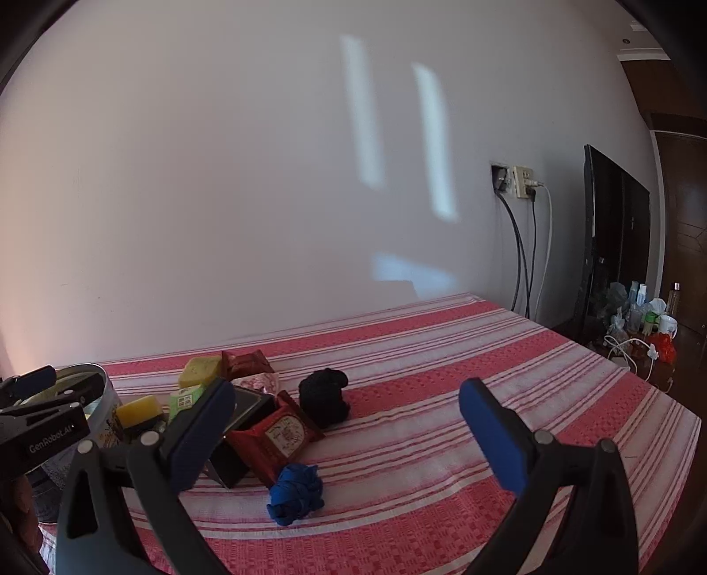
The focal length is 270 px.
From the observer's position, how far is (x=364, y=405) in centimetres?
28.3

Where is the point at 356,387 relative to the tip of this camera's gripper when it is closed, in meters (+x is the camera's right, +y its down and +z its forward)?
(0.010, 0.067, 0.188)

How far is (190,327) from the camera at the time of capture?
460 mm

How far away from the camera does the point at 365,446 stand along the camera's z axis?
22.6 cm

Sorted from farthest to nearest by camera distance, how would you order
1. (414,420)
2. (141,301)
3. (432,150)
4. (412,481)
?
1. (432,150)
2. (141,301)
3. (414,420)
4. (412,481)

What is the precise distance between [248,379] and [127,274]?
34.7cm

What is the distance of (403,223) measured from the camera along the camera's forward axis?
1.668 feet

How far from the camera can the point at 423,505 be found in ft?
0.513

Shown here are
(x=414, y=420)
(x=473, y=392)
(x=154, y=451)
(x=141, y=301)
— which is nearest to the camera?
(x=154, y=451)

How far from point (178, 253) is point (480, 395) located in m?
0.497

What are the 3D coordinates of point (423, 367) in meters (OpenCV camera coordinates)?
(0.100, 0.086, 0.339)

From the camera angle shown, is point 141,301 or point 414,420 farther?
point 141,301

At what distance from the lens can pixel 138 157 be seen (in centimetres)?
33.6

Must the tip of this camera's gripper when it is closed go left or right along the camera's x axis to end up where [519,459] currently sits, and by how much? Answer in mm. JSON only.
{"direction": "right", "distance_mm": 46}

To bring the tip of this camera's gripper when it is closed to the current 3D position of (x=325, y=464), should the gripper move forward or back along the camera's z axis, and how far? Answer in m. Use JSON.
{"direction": "forward", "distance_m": 0.079}

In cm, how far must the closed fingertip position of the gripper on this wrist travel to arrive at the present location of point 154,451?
9.4

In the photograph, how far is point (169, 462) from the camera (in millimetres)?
53

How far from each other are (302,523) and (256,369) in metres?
0.227

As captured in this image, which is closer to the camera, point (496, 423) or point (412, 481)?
point (496, 423)

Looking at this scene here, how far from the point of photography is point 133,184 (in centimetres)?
35.0

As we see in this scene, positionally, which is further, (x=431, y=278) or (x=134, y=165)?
(x=431, y=278)

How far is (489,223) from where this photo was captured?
562 mm

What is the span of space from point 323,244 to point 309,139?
19.8 centimetres

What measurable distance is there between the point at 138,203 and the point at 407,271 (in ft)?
1.798

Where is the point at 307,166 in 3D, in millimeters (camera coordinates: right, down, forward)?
(-70, -237, 432)

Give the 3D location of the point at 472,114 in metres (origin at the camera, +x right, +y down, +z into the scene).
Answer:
(0.292, -0.437, 0.473)

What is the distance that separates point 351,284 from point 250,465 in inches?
15.25
